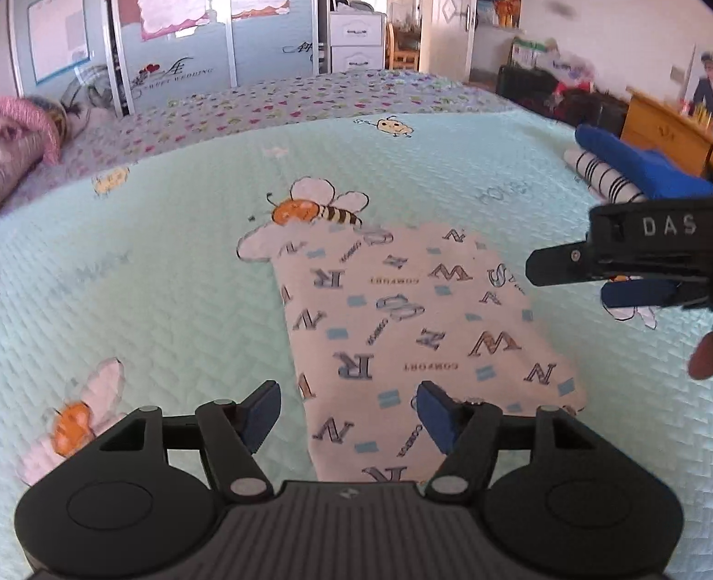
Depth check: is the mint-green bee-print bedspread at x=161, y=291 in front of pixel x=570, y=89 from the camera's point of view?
yes

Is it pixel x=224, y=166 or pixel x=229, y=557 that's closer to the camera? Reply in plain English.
Pixel x=229, y=557 is in front.

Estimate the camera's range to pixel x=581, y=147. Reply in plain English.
About 53.5 centimetres.

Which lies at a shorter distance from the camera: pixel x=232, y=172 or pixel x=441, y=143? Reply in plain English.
Pixel x=232, y=172, by the look of it.

